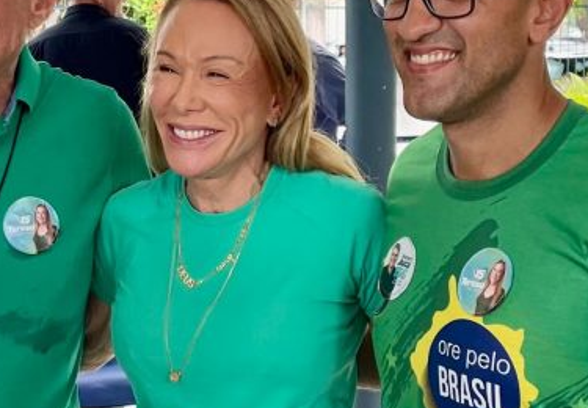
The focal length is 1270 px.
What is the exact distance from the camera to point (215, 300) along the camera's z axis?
1534 mm

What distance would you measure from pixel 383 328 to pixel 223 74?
39cm

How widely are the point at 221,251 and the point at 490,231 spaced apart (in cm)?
36

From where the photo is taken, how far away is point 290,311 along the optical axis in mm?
1533

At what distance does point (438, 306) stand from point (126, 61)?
4010 mm

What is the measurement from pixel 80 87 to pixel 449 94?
25.0 inches

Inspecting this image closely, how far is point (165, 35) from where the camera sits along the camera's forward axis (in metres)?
1.63

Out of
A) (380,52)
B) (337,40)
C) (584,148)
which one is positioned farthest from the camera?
(337,40)

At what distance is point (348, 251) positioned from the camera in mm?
1559

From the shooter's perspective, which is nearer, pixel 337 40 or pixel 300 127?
pixel 300 127

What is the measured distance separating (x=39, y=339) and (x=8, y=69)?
372 millimetres

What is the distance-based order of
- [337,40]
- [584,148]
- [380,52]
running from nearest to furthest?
[584,148] → [380,52] → [337,40]

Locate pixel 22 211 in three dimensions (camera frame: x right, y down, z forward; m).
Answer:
(-0.36, 0.01, 1.67)

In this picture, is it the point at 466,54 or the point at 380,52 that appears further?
the point at 380,52

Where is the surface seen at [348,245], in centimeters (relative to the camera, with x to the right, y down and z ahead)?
(7, 5, 156)

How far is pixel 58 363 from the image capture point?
5.55ft

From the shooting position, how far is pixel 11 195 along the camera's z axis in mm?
1679

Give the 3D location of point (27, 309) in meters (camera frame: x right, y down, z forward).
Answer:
(-0.35, 0.14, 1.66)

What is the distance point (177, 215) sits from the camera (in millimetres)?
1621

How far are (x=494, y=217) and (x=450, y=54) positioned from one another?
193mm

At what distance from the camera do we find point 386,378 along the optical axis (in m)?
1.44

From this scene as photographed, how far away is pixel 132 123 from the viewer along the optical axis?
1834 millimetres
